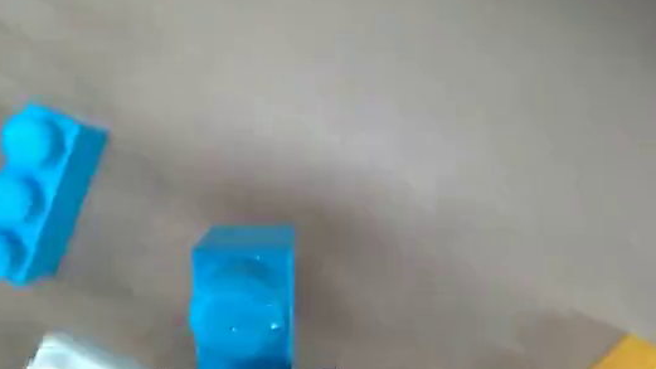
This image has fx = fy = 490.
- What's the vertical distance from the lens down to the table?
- 28.7 cm
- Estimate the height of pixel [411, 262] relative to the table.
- 0.0 cm
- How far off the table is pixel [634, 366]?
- 2.2 cm
